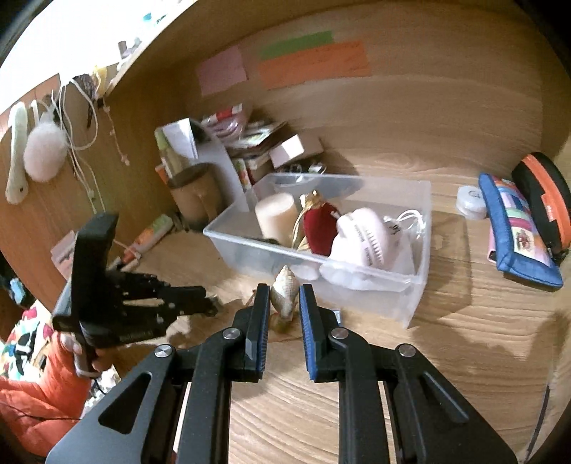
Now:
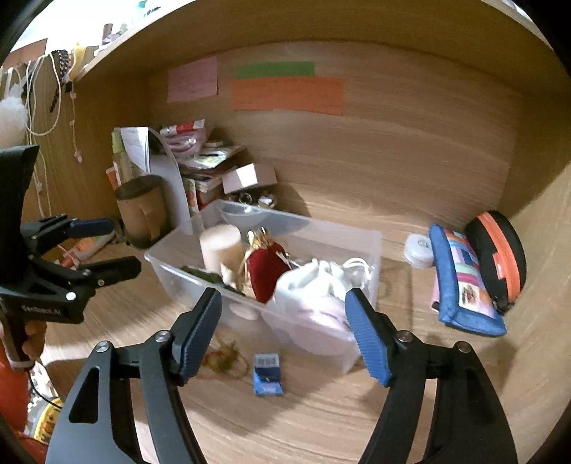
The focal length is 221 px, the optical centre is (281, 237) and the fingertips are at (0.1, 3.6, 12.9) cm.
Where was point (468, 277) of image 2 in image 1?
[520, 221]
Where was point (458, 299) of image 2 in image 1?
[513, 245]
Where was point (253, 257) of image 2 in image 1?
[307, 216]
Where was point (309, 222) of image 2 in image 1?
[359, 181]
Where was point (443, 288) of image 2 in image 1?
[498, 235]
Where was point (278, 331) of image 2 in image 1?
[337, 288]
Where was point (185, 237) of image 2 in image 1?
[241, 213]
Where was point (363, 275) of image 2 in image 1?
[417, 226]
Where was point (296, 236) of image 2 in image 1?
[350, 200]
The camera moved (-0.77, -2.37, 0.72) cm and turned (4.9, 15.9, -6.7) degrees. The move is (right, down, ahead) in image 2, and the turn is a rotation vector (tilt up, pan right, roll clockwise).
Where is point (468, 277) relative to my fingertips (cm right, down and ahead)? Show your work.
Same point in image 1: (520, 221)
Lens distortion: too large to triangulate
Estimated depth ≈ 20.7 cm
Right of the camera ≈ 24.2 cm
Down from the camera ≈ 5.1 cm
Offset = (right, down, depth) - fingertips = (24.2, 5.1, 20.7) - (0.1, 3.6, 12.9) = (24.1, 1.5, 7.8) cm
Between the fingers? no
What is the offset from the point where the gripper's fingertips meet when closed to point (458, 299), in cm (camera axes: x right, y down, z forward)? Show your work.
Same point in image 1: (513, 245)
Lens distortion: too large to triangulate
Estimated depth ≈ 19.0 cm
Right of the camera ≈ 20.9 cm
Down from the camera ≈ 7.3 cm
Offset = (right, down, depth) - fingertips = (20.9, 7.3, 19.0) - (0.1, 3.6, 12.9) = (20.8, 3.7, 6.1) cm
Between the fingers? no
